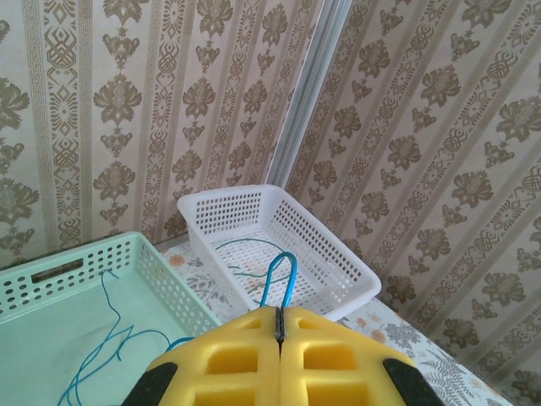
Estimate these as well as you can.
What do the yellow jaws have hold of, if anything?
They are gripping a looped piece of blue cord or wire.
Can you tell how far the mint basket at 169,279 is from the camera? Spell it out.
fifty-one centimetres
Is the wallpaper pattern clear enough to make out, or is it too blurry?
Clear enough to make out
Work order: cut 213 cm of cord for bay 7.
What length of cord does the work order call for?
213 cm
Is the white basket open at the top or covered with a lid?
Open at the top
